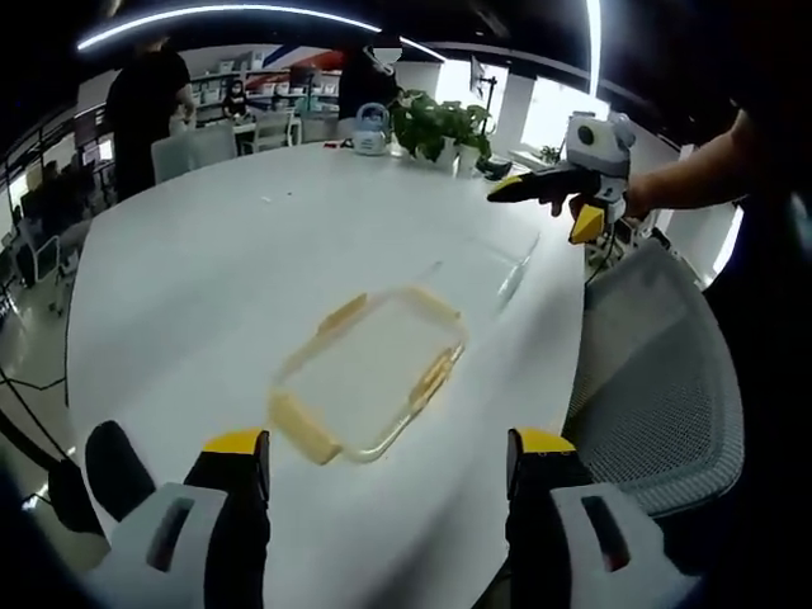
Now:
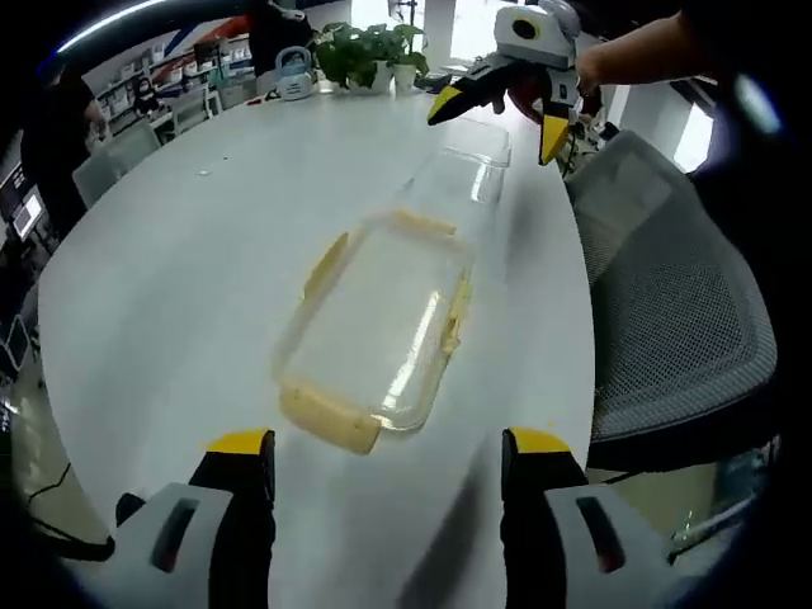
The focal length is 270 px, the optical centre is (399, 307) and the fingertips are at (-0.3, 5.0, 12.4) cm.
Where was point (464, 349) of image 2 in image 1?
[430, 412]
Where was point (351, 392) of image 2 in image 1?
[327, 416]
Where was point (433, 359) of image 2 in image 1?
[399, 411]
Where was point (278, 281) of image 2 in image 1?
[297, 314]
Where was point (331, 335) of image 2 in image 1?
[327, 370]
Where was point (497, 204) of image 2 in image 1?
[507, 302]
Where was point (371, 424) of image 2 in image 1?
[334, 443]
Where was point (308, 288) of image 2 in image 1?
[322, 328]
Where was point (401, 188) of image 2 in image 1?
[427, 268]
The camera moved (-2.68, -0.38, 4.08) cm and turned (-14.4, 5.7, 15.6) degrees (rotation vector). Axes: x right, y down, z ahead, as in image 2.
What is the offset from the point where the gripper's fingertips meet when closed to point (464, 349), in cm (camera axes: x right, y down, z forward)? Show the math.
Match in image 1: (430, 412)
Lens distortion: small
Without the rotation = (430, 412) rotated by (14.4, -5.7, -15.6) degrees = (419, 332)
Parallax in x = 419 − 464 = -45 px
Pixels from centre = 419 − 399 = 20 px
Depth = (focal length × move right − pixels from centre × move ahead) ÷ parallax = (270 × (-2.68) − 20 × 4.08) ÷ (-45) = (-723.6 − 81.6) ÷ (-45) = -805.2 ÷ (-45) = 17.9 cm
Right of the camera ≈ 4.5 cm
Down from the camera ≈ 2.9 cm
From the fingertips = (right, down, depth) − fingertips = (4.5, 2.9, 17.9) − (-0.3, 5.0, 12.4) = (4.8, -2.1, 5.5) cm
Between the fingers? no
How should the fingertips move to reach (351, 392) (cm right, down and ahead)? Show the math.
Match in image 1: (327, 416)
Lens distortion: too large to triangulate
Depth ≈ 16.0 cm
Right of the camera ≈ -2.9 cm
Down from the camera ≈ 5.3 cm
From the fingertips = (right, down, depth) − fingertips = (-2.9, 5.3, 16.0) − (-0.3, 5.0, 12.4) = (-2.6, 0.3, 3.6) cm
Between the fingers? no
